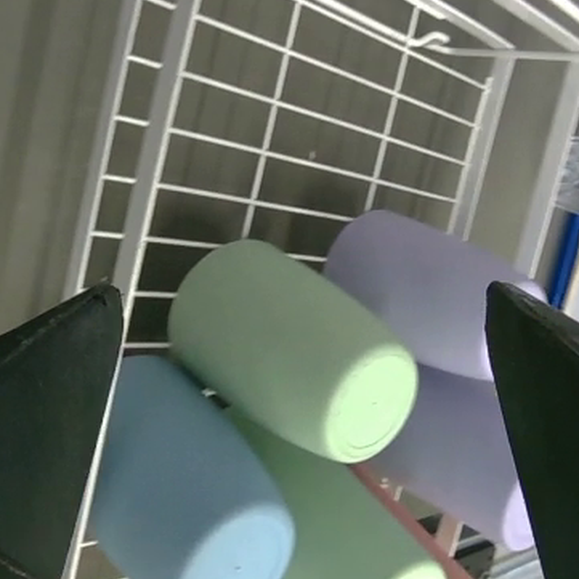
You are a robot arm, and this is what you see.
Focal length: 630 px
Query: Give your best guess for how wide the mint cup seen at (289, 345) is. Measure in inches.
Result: 2.6
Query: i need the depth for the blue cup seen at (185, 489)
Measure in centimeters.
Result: 22.7
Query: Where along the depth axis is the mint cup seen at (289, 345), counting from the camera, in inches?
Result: 10.0
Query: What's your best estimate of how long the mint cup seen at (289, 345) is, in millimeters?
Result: 121
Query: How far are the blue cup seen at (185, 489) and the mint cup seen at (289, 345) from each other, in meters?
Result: 0.066
